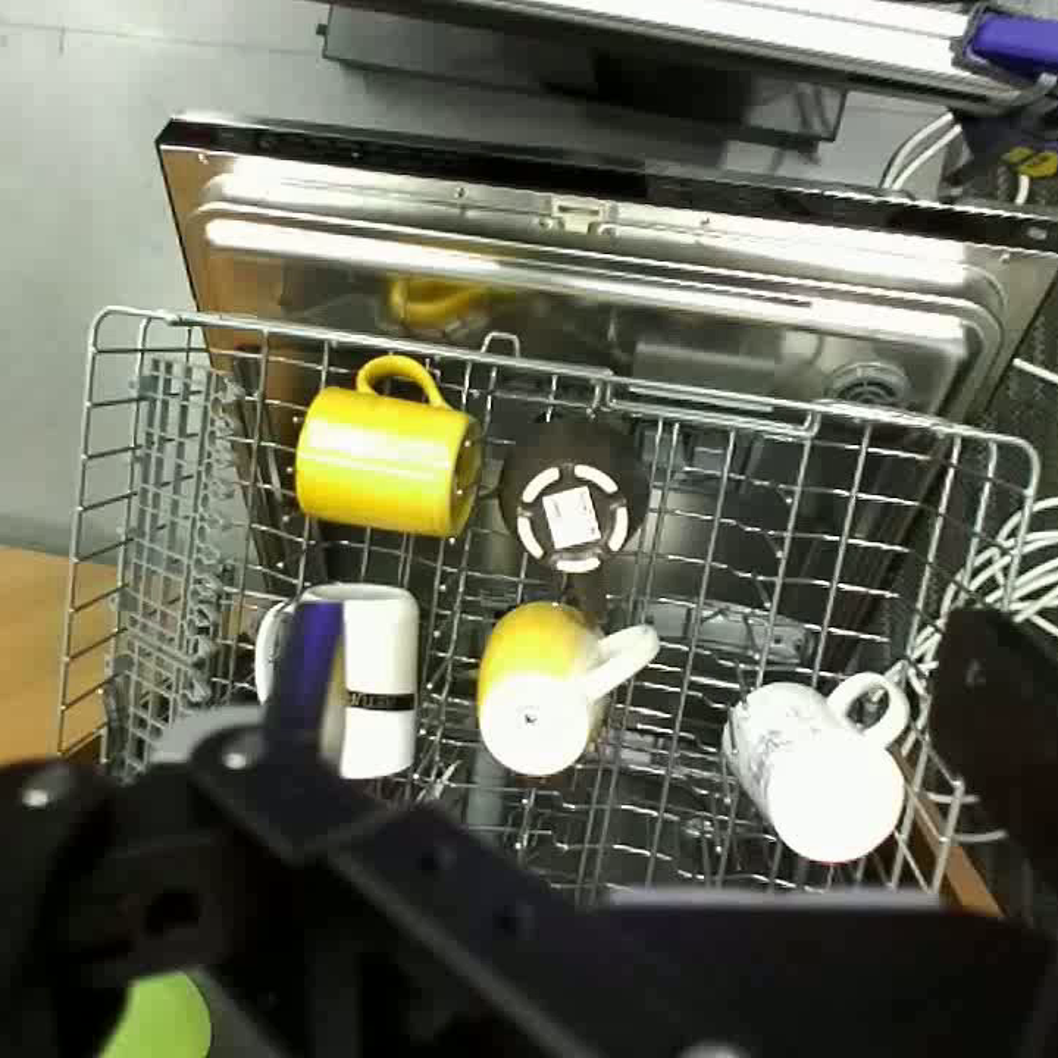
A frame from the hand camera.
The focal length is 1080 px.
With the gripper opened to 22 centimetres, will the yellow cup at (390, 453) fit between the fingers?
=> Yes.
